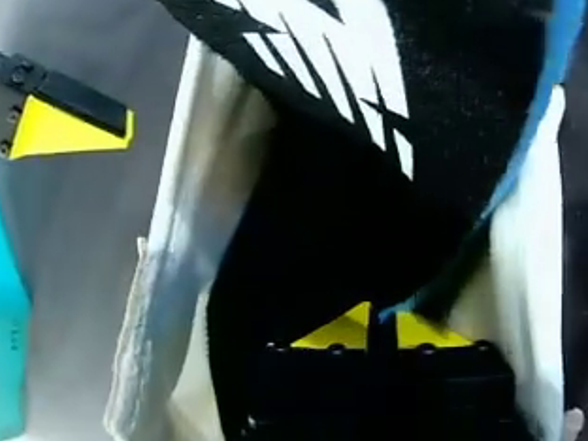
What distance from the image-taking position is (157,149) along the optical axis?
0.708 ft

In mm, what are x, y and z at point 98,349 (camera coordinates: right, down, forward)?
(-147, 98, 260)

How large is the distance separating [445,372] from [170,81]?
0.20 meters

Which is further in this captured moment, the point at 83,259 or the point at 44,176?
the point at 44,176

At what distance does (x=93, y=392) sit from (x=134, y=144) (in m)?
0.20

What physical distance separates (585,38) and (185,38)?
20.2cm

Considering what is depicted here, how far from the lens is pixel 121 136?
0.11 meters

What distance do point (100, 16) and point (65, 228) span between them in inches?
6.48

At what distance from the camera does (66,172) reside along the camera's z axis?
275mm

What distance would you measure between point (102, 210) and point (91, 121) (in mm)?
161

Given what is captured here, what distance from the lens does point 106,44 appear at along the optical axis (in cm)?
25.1

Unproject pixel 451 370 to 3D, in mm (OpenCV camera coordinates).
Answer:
(29, 30, 70)

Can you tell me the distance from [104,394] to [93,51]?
0.26 metres

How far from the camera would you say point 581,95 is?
111mm

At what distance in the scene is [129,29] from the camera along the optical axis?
9.32 inches

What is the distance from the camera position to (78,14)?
28.3 cm

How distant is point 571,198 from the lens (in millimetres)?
115

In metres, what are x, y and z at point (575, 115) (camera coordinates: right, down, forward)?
(0.099, -0.035, 0.112)

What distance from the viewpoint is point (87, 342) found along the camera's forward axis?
26.9 centimetres
